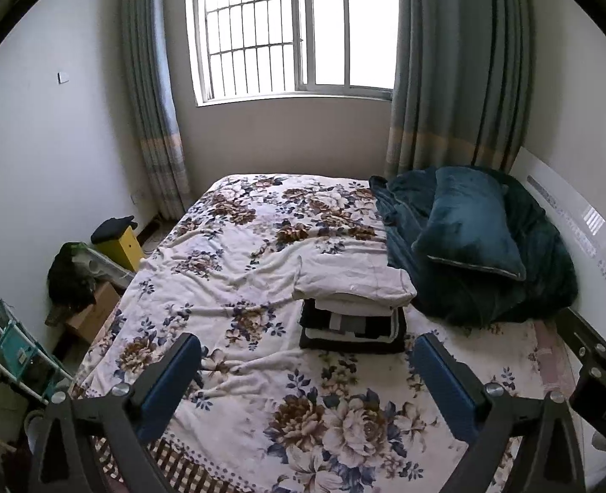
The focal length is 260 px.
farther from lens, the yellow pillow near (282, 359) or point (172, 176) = not visible
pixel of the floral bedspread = (236, 276)
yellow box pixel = (121, 246)
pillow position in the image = (470, 224)
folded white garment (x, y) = (355, 282)
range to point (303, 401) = 55.3 cm
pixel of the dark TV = no dark TV in this image
